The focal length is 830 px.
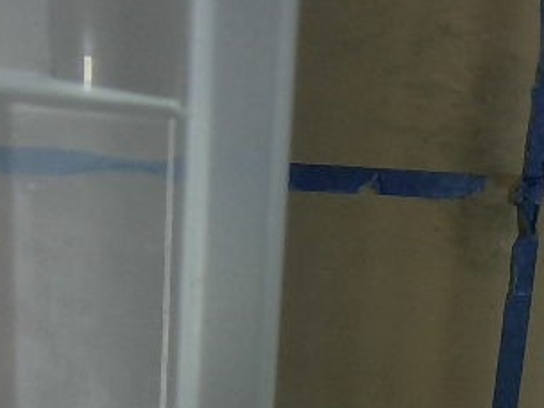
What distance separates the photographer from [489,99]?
296mm

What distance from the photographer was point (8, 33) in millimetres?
302

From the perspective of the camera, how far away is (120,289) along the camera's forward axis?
31.3 centimetres

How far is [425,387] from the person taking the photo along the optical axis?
0.32m

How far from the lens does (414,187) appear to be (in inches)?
11.95

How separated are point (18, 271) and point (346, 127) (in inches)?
5.16

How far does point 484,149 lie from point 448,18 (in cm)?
4.8

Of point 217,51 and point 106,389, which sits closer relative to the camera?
point 217,51

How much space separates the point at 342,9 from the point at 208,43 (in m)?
0.05

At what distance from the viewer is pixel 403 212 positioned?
305 mm

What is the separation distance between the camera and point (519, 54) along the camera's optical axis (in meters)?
0.29

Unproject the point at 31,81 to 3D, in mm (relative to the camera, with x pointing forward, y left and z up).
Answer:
(305, 83, 42)

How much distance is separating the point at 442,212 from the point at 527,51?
2.54 inches

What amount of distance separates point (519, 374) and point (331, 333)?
2.99 inches

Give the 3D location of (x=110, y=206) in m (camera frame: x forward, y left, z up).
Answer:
(0.309, 0.058, -0.001)

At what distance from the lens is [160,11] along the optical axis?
0.982ft

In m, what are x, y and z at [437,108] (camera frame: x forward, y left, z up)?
(0.298, -0.060, 0.035)

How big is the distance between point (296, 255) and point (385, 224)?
1.40 inches

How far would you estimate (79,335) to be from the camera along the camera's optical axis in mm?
317
